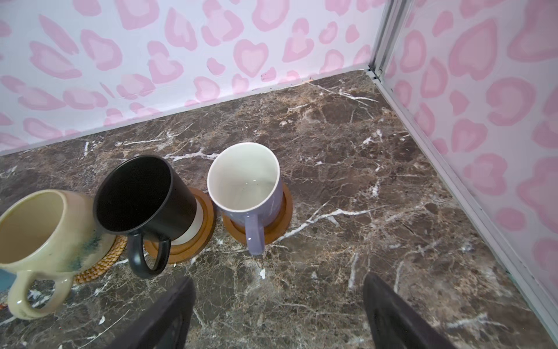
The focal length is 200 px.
Of the brown wooden coaster located at [184, 251] and the light blue mug, which do my fingertips lie closer to?

The light blue mug

How far ahead, along the approach direction, is the black cup from the gripper fingers?

165 mm

Is the bare brown coaster located at [88, 275] less than 200 mm from where the fingers end?

No

